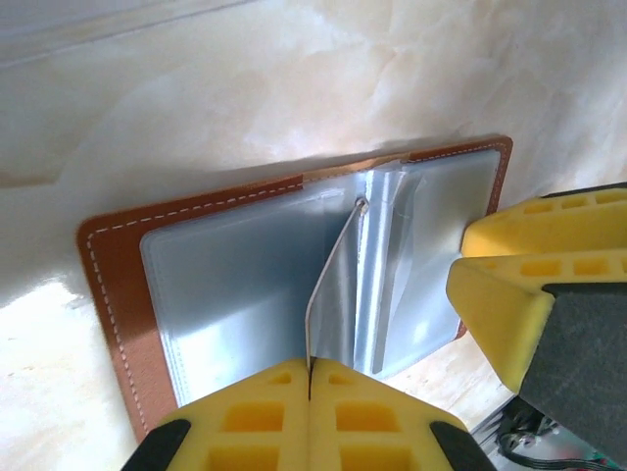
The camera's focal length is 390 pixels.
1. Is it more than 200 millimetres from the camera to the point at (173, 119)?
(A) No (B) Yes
A
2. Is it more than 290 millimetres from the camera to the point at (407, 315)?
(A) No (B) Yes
A
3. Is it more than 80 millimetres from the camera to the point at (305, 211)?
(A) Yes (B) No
A
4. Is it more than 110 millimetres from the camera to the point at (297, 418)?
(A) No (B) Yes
A
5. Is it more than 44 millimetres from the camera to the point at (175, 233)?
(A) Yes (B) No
A
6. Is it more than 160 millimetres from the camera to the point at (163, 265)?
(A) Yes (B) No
B
